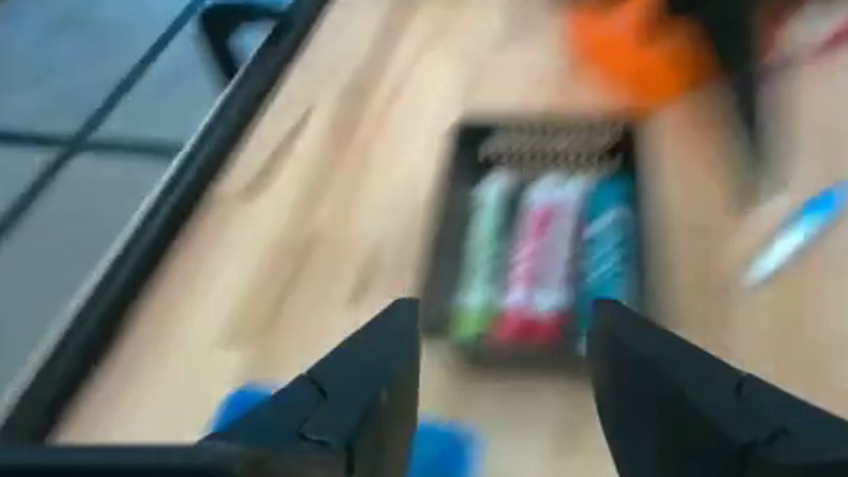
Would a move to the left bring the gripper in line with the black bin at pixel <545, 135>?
No
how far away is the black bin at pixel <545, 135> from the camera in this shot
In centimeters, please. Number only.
36.0
